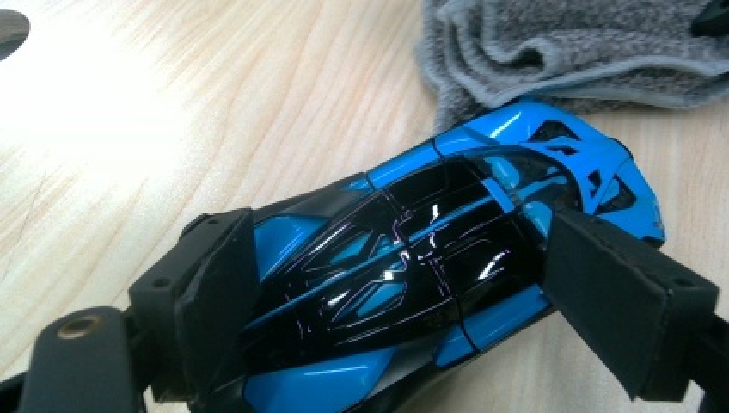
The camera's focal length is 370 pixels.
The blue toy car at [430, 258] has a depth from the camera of 8.9 cm.
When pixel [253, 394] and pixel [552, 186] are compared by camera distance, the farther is pixel [552, 186].
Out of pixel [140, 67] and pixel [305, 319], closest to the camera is pixel [305, 319].
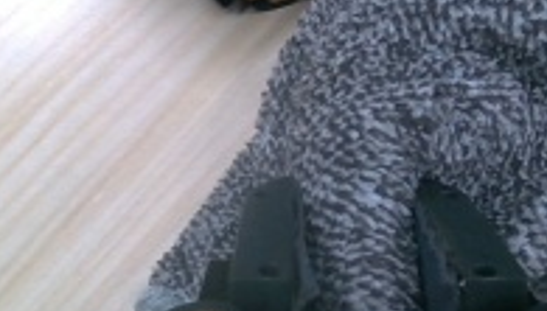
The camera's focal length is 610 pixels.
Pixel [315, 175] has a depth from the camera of 9.0 cm.
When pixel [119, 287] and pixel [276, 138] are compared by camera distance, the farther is pixel [119, 287].
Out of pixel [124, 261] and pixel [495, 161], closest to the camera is pixel [495, 161].
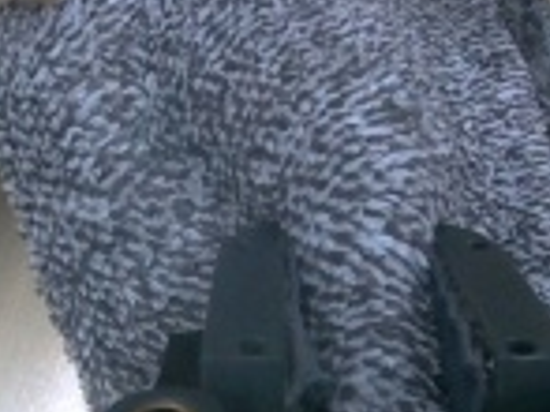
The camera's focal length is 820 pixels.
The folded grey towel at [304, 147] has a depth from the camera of 10.3 cm.
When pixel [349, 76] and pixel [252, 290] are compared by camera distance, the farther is pixel [349, 76].
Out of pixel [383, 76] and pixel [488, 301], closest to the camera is pixel [488, 301].
